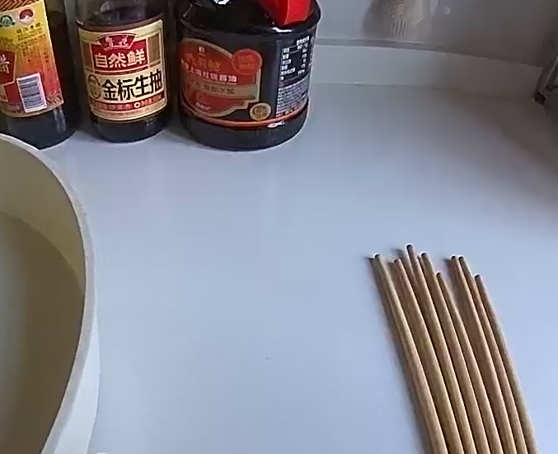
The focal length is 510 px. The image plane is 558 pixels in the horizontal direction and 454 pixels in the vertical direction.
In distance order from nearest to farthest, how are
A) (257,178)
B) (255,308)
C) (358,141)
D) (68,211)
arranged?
(68,211) → (255,308) → (257,178) → (358,141)

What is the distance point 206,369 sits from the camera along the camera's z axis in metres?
0.25

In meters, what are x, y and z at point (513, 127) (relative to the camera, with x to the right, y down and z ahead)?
(0.228, -0.107, 0.458)

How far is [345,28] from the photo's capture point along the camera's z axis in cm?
44.0

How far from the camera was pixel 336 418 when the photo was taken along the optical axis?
0.24 m

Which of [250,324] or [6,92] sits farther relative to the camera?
[6,92]

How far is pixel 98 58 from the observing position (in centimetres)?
32.4

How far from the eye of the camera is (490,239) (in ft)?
1.12

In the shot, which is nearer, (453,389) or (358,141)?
(453,389)

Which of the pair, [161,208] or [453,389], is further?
[161,208]

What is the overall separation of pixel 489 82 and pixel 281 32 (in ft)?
0.93

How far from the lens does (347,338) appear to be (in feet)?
0.90

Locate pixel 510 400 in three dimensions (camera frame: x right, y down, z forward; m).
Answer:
(0.132, 0.092, 0.251)

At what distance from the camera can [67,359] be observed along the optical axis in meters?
0.22

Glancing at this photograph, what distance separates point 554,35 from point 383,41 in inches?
7.91

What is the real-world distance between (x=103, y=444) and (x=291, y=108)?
262 millimetres

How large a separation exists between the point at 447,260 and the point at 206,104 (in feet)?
0.65

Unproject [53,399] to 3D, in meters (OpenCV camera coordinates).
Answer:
(-0.106, 0.077, 0.209)

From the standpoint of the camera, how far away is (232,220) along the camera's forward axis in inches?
12.98

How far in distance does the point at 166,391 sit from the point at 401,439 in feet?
0.41

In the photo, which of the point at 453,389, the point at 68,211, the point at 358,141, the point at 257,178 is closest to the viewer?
the point at 68,211

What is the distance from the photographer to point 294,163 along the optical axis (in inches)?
14.82

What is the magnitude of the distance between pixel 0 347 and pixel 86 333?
94 mm
